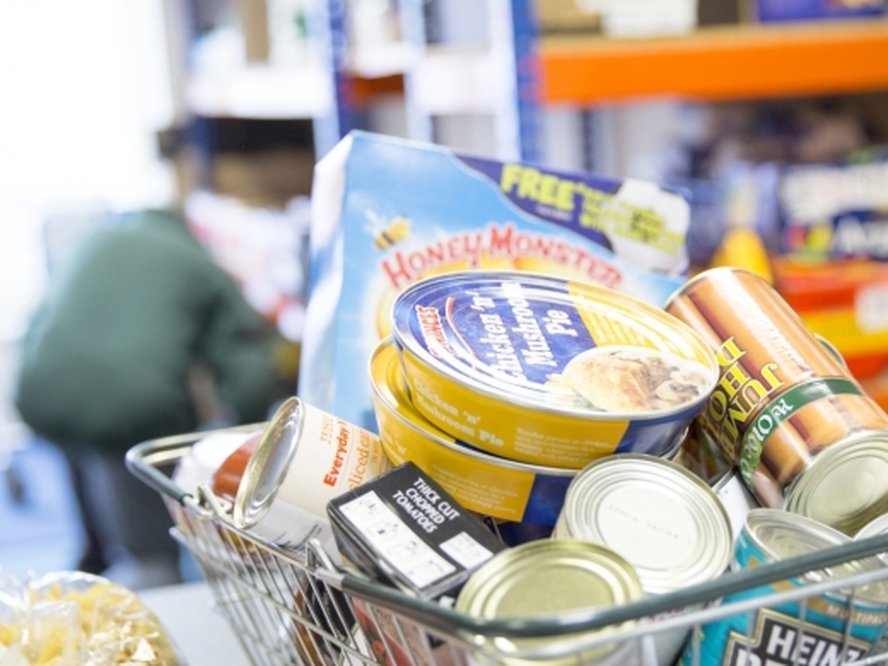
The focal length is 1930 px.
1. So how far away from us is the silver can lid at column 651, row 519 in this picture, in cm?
around 82.1 centimetres
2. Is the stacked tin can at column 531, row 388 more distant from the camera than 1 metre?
no
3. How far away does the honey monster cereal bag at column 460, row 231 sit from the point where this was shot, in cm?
around 106.4 centimetres
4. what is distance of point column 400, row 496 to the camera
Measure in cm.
around 82.2 centimetres
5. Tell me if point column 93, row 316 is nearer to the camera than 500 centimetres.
yes
